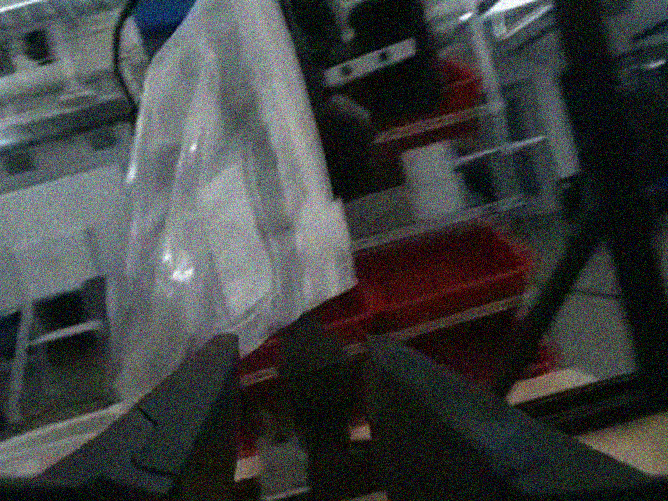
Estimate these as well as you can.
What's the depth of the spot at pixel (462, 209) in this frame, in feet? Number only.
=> 7.5
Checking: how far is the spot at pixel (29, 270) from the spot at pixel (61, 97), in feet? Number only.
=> 4.9
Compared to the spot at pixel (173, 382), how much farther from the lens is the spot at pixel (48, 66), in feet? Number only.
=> 14.1
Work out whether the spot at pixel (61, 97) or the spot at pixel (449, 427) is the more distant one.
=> spot at pixel (61, 97)
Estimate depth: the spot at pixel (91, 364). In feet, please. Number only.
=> 15.7
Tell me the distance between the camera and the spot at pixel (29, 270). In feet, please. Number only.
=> 15.2
